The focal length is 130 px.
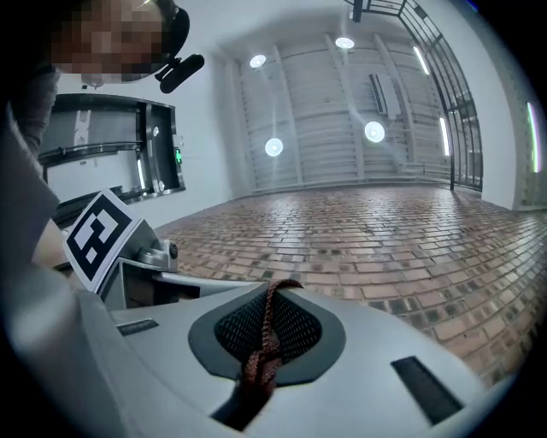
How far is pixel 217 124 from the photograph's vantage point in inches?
122.80

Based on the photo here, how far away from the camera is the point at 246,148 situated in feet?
13.337

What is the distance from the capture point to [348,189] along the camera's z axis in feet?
7.903

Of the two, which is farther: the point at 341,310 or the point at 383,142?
the point at 383,142

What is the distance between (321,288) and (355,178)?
4072 millimetres

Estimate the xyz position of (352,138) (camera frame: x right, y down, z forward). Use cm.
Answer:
(238.0, -243.4, 323.9)

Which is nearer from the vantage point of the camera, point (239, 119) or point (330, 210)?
point (330, 210)

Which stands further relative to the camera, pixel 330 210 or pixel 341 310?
pixel 330 210

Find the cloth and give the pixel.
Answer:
(263, 347)

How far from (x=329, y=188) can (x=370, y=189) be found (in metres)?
0.976

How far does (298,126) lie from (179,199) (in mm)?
3956

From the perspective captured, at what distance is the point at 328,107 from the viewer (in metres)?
3.131

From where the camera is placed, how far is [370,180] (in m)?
3.171

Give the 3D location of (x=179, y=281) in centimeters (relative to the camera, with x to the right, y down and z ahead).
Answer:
(-7.2, 4.9, 7.8)

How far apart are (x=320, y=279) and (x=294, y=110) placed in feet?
15.726

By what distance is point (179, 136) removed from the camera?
2.089 metres

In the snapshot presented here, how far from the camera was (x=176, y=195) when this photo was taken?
2.215m

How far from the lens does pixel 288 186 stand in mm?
4004
